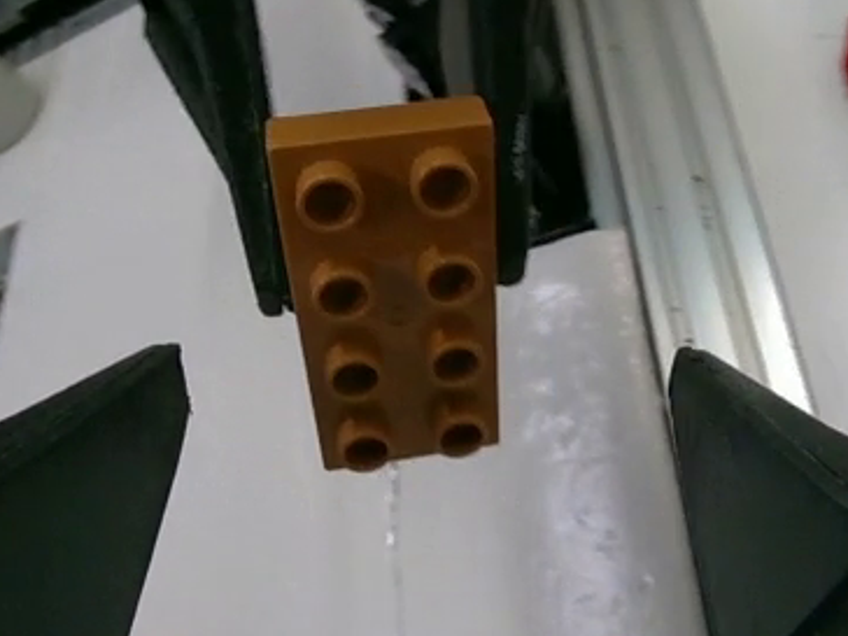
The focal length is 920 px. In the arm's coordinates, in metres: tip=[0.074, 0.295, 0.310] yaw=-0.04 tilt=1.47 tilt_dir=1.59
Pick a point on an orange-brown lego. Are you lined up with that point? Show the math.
Orange-brown lego: pixel (380, 187)
Spot straight below the gripper: (424, 367)
Gap right in the image ≈ 0.011 m (measured in the arm's xy plane; from this camera angle, the point appears left of the landing spot)
Gap up in the image ≈ 0.010 m
Image right, in the arm's axes = (cos(yaw), sin(yaw)) = (cos(-0.04), sin(-0.04)) = (0.999, -0.040)
Image up, in the arm's axes = (-sin(yaw), cos(yaw)) = (0.040, 0.999)
Move = gap right × image right + gap up × image up = 0.011 × (0.999, -0.040) + 0.010 × (0.040, 0.999) = (0.011, 0.010) m
New position = tip + move = (0.074, 0.295) + (0.011, 0.010) = (0.085, 0.305) m
Distance to move = √(0.011² + 0.010²) = 0.015 m
Lined up (within 0.02 m)? 0.015 < 0.02, so yes
